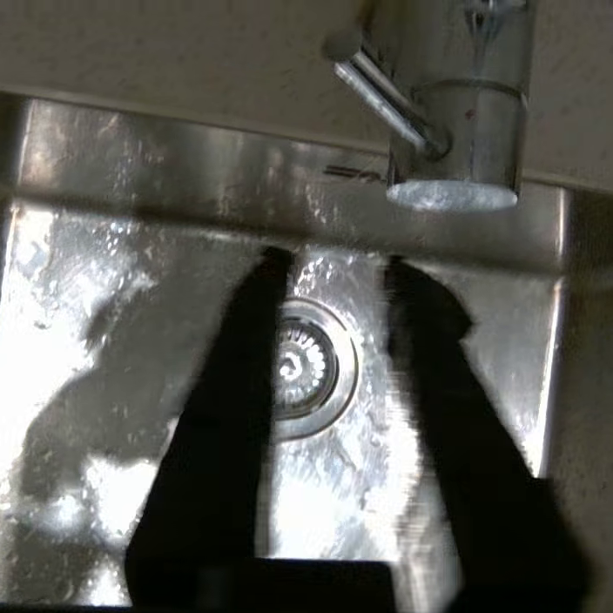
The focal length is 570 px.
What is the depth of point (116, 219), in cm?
44.7
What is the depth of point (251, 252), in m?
0.458
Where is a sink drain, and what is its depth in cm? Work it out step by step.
Position in the image: (315, 353)
Edges: (312, 433), (318, 305)
Span in the image = sqrt((318 - 312)^2 + (433 - 305)^2) = 128 px
True span: about 10.6 cm
Depth = focal length * true span / span in the image = 570 * 10.6 / 128 = 47.2 cm
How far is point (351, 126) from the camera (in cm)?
26.1
